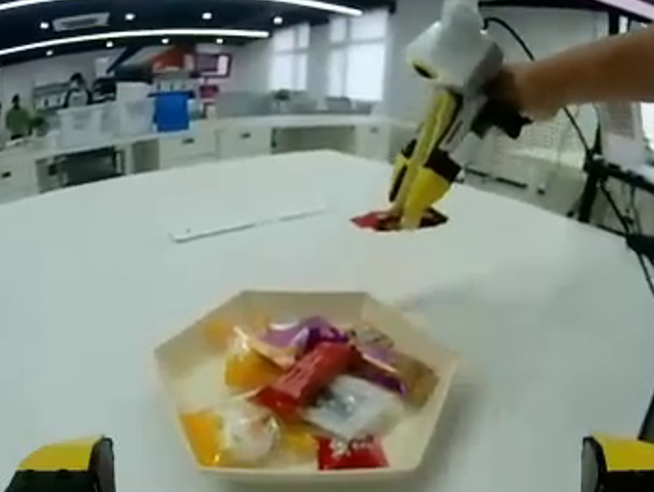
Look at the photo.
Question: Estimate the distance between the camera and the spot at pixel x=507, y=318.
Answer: About 38.2 centimetres.

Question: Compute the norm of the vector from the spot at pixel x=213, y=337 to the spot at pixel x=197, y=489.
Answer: I'd say 13.6 centimetres.

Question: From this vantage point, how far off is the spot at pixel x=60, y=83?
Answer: About 523.1 centimetres.

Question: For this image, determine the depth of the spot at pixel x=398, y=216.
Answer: It's 37.9 centimetres away.

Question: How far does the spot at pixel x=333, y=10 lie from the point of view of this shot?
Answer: That's 532.3 centimetres.

